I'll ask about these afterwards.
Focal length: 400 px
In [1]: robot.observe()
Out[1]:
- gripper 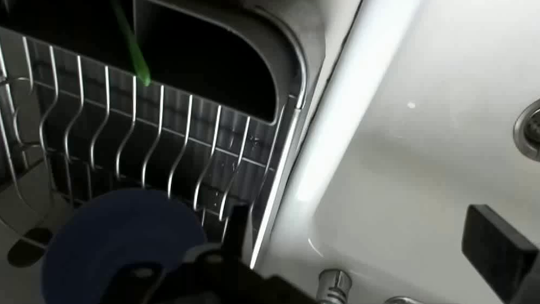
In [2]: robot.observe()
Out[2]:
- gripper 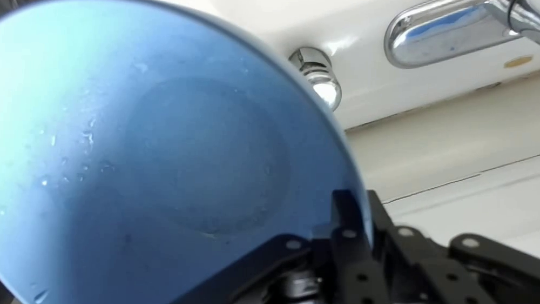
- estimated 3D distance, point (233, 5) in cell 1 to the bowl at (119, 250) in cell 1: 13 inches.
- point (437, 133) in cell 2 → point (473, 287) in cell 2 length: 13 inches.
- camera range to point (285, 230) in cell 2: 8 inches.
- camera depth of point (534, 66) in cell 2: 16 inches.
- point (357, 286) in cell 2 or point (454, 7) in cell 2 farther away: Point (454, 7) in cell 2.
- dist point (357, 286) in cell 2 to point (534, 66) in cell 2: 16 inches.
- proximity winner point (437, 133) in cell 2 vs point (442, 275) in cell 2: Point (442, 275) in cell 2.
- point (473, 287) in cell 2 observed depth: 4 inches.
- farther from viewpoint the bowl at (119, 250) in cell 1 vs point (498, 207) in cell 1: Point (498, 207) in cell 1.
